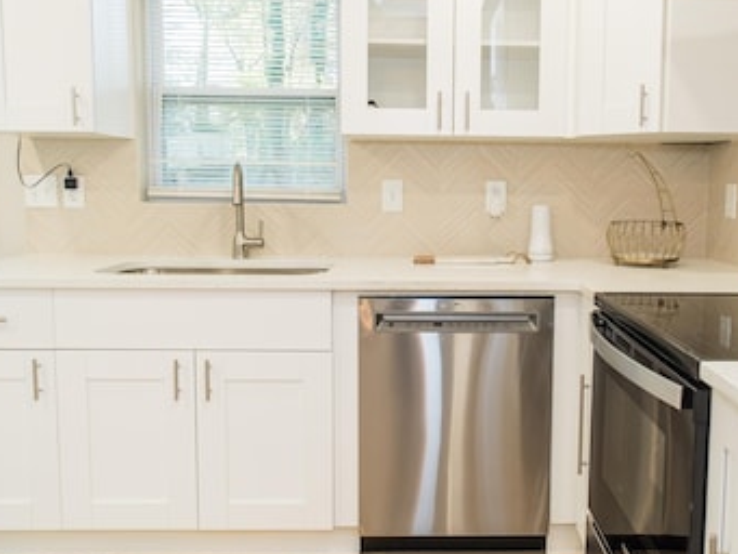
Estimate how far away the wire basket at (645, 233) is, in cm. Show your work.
Edge pixels: (641, 152), (641, 266)
Real size: about 39.4 cm
Size in pixels = 266 - 152 = 114 px
Focal length: about 700 px
Distance = focal length * real size / size in pixels = 700 * 39.4 / 114 = 241.9 cm
